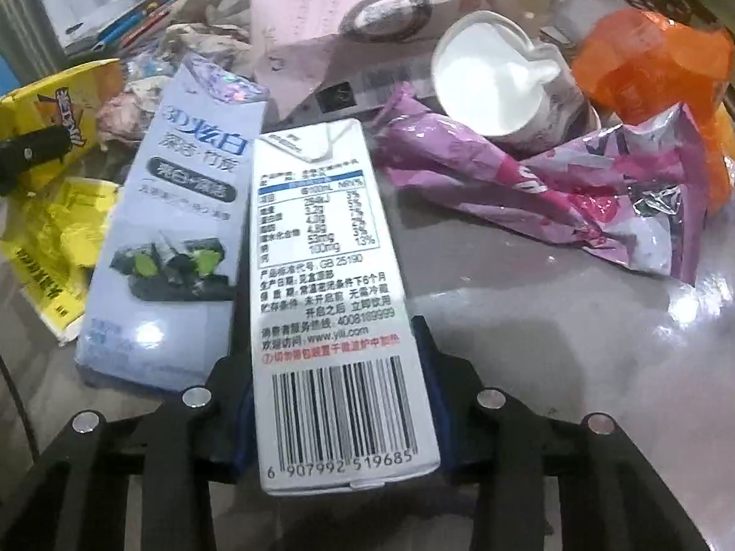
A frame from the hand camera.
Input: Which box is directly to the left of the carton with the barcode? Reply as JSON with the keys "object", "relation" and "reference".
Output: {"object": "pale blue box", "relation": "left of", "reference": "carton with the barcode"}
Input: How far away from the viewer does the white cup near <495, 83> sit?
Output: 5 in.
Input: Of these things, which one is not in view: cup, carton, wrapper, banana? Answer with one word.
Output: Banana
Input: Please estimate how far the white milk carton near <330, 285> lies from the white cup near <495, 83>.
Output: 4 in.
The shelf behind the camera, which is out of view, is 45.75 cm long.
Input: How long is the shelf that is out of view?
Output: The shelf is 45.75 cm long.
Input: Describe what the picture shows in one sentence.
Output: A white carton with a barcode sits between dark gripper fingers, surrounded by a pale blue box, a white cup and various colourful wrappers on a shiny grey surface.
